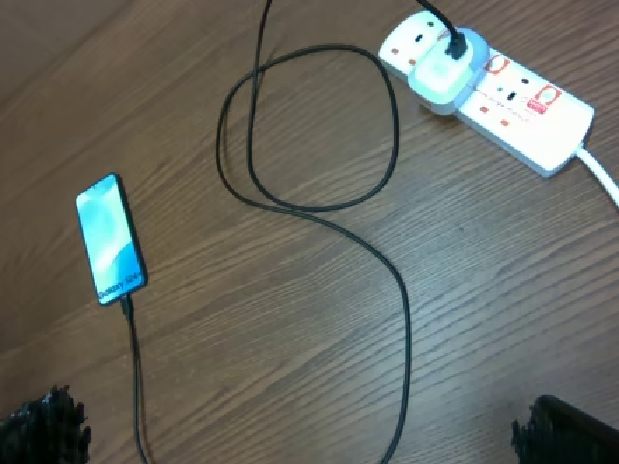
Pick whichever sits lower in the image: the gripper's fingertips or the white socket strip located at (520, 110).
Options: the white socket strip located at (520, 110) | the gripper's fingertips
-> the gripper's fingertips
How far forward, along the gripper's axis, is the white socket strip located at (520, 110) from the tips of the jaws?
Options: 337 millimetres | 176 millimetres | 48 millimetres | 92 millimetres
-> 337 millimetres
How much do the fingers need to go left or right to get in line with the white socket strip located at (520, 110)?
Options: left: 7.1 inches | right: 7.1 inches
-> right: 7.1 inches
